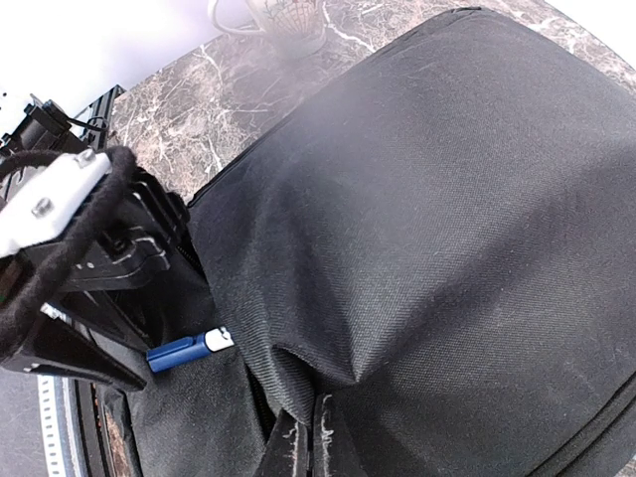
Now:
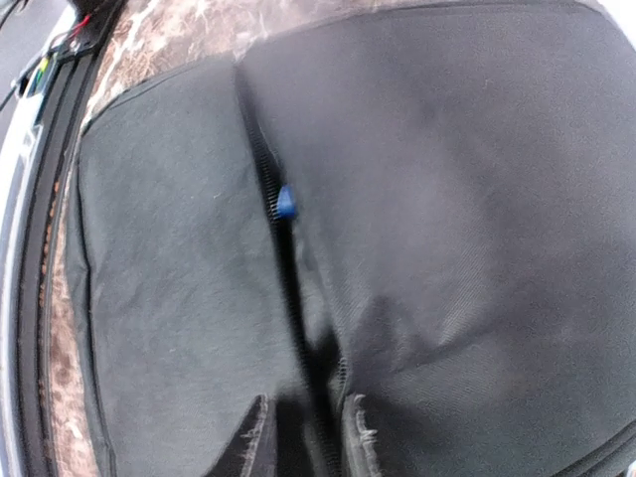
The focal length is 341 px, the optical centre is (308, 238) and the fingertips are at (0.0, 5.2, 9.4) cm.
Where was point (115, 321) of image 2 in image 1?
[151, 428]
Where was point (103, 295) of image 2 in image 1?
[140, 411]
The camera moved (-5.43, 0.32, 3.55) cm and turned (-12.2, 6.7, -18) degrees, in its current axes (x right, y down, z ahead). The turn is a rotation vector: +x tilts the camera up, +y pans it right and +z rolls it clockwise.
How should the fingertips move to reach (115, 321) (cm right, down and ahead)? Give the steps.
Match in image 1: (151, 428)
Lens distortion: too large to triangulate
Depth by eye ≈ 13.1 cm
Right of the camera ≈ -8.5 cm
Down from the camera ≈ 3.6 cm
From the fingertips = (right, down, depth) - fingertips = (-8.5, 3.6, 13.1) - (0.0, 5.2, 9.4) = (-8.5, -1.6, 3.7) cm
Between the fingers? no
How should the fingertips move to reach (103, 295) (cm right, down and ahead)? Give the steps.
Match in image 1: (140, 411)
Lens distortion: too large to triangulate
Depth by eye ≈ 13.7 cm
Right of the camera ≈ -9.5 cm
Down from the camera ≈ 2.6 cm
From the fingertips = (right, down, depth) - fingertips = (-9.5, 2.6, 13.7) - (0.0, 5.2, 9.4) = (-9.5, -2.6, 4.3) cm
Between the fingers? no
